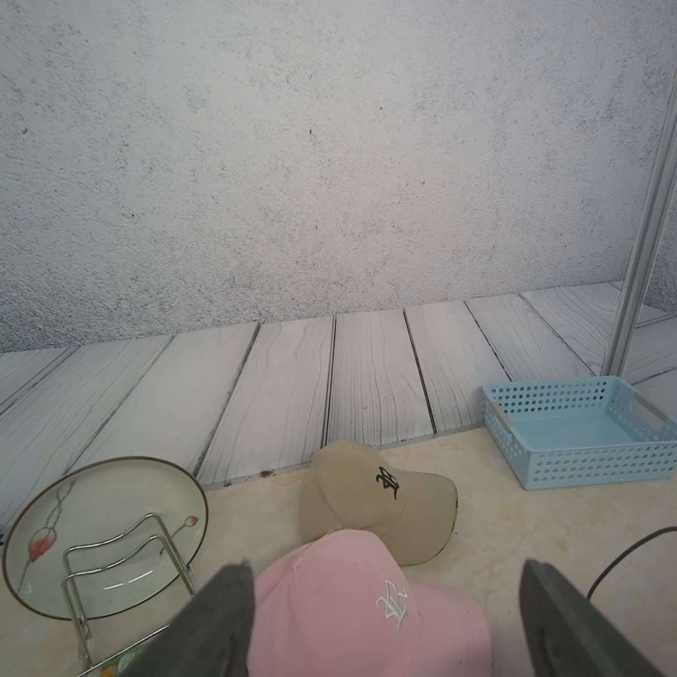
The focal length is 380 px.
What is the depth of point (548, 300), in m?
0.742
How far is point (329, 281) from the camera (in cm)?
60.1
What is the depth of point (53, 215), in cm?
46.5
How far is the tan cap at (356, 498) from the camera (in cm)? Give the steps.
Actual size ≈ 21.4 cm
Endpoints: (302, 485), (454, 522)
Size in the image = √((454 - 302)² + (522 - 485)²) = 156 px
Depth = focal length · actual size / size in the image = 380 · 21.4 / 156 = 52.1 cm
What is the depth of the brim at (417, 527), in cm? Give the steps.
Actual size ≈ 12.7 cm
Endpoints: (408, 565), (430, 474)
Size in the image = √((430 - 408)² + (565 - 474)²) = 94 px
Depth = focal length · actual size / size in the image = 380 · 12.7 / 94 = 51.3 cm
